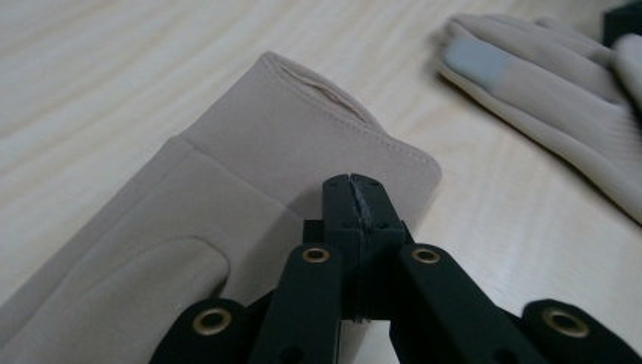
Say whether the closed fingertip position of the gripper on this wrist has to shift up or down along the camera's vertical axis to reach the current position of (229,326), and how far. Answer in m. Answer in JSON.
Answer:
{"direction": "down", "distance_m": 0.017}

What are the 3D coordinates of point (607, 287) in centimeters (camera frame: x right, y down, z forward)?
(10.8, 4.0, 12.3)

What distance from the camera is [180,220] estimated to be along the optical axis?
0.094 meters

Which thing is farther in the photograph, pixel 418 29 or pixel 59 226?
pixel 418 29

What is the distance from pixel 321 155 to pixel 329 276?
0.060 meters

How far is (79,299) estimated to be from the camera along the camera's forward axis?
0.081 metres

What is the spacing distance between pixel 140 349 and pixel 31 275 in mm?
37

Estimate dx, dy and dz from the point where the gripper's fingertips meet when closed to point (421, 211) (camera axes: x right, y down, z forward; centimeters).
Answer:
(2.7, 0.3, 0.6)

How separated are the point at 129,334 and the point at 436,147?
125 millimetres

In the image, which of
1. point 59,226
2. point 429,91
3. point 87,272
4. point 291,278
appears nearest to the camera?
point 291,278

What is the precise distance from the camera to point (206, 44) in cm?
14.8

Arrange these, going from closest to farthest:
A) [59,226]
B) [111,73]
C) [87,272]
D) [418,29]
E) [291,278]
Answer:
[291,278]
[87,272]
[59,226]
[111,73]
[418,29]

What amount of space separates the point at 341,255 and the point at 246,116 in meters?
0.072

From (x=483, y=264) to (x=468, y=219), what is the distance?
1.8 cm

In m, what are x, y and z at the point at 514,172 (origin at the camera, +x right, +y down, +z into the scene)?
(0.083, -0.004, 0.140)

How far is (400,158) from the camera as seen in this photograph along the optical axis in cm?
12.2

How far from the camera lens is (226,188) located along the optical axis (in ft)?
0.332

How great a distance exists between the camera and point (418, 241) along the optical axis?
0.383 ft

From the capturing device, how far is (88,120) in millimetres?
123

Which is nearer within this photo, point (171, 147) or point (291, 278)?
point (291, 278)

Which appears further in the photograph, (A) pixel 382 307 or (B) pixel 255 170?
(B) pixel 255 170

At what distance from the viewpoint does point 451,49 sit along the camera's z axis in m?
0.148

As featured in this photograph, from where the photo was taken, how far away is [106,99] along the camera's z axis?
128 mm

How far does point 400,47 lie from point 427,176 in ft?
0.253

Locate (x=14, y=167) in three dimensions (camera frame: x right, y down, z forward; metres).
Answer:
(-0.104, -0.005, 0.111)

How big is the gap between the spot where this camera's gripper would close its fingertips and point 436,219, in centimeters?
3.7

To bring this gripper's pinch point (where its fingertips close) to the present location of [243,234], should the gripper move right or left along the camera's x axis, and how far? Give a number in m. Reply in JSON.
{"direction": "left", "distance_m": 0.033}
